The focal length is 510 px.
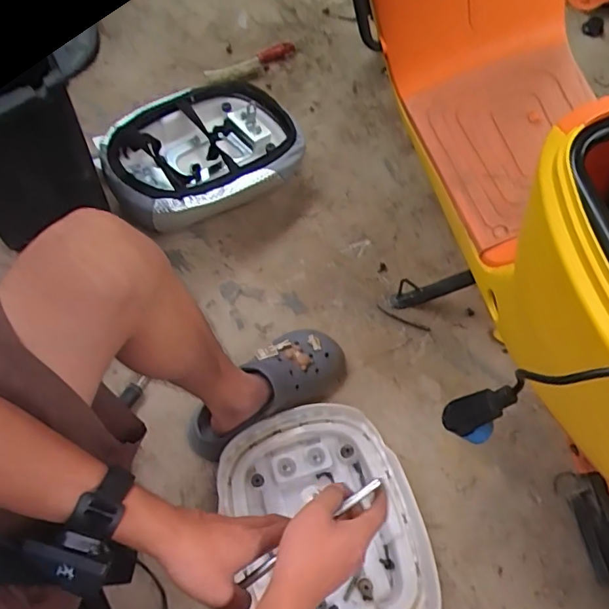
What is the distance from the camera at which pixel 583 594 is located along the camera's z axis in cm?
72.8

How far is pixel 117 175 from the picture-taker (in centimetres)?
84.5

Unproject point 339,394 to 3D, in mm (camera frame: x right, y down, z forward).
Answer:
(57, 145, 830)

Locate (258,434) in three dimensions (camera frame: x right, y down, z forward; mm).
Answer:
(-69, 197, 781)

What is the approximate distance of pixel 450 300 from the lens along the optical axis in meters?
0.921

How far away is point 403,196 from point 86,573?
839 mm

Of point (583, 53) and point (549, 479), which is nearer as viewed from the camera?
point (549, 479)

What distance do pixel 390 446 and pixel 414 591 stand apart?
0.638ft

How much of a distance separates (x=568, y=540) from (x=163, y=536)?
63.2cm

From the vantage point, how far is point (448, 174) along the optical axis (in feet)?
2.595

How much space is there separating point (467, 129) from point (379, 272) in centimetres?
28.3

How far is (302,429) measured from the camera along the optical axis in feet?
2.617

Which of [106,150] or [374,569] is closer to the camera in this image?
[374,569]

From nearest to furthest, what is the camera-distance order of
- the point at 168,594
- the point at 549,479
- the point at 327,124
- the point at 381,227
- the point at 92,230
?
1. the point at 92,230
2. the point at 168,594
3. the point at 549,479
4. the point at 381,227
5. the point at 327,124

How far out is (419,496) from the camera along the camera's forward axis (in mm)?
783

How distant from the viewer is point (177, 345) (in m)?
0.544

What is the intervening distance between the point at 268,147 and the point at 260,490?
571 millimetres

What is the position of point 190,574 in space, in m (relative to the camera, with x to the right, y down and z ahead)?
(-0.093, 0.221, 0.421)

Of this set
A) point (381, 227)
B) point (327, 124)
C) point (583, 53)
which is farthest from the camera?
point (583, 53)

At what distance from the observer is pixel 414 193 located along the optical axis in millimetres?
1022

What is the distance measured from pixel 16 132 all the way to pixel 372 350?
2.122 feet

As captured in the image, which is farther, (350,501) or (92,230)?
(350,501)

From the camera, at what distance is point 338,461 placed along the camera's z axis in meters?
0.766
